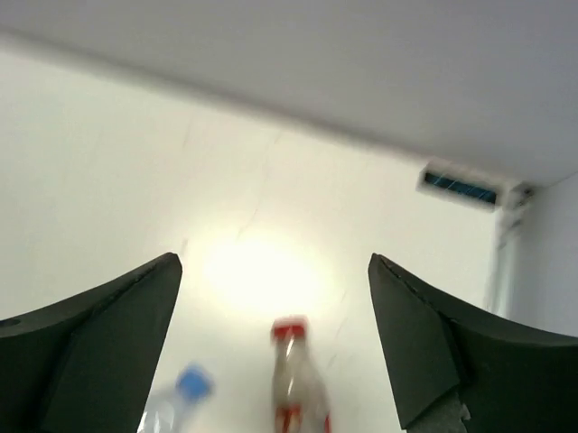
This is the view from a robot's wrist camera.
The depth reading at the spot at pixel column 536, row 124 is 38 centimetres.
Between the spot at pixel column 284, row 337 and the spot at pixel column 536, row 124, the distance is 36 centimetres.
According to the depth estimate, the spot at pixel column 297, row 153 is 50 centimetres from the camera.
